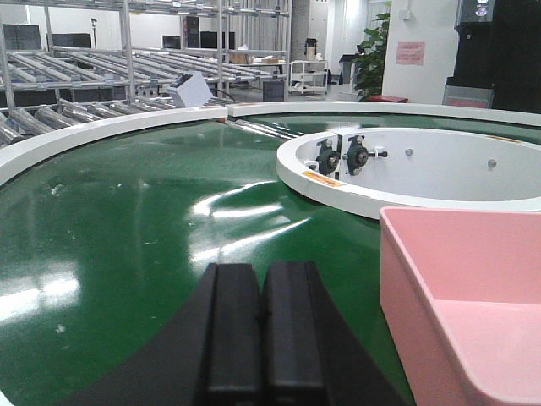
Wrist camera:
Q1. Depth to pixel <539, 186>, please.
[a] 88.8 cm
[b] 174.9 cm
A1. [a]

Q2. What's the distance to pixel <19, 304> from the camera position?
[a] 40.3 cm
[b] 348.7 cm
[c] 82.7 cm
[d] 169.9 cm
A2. [a]

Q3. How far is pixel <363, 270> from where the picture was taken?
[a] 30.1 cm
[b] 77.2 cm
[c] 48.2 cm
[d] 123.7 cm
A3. [c]

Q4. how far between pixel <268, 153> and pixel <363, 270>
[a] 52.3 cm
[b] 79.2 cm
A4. [a]

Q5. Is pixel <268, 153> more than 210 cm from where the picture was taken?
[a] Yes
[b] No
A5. [b]

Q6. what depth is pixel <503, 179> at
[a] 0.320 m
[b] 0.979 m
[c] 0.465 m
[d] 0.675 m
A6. [b]

